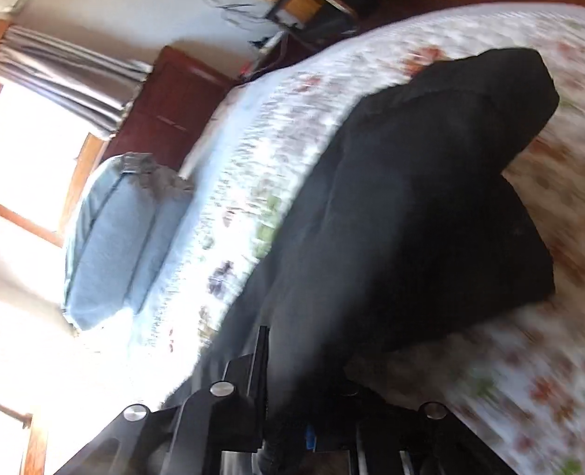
[request] How far from the camera would you say pixel <302, 107> is (inches)?
[reply] 16.9 inches
[request] From where this photo was taken, how far away is pixel <63, 403> (inches)?
[reply] 50.8 inches
[request] depth of pixel <169, 78>
Measure in inches.
[reply] 54.2 inches
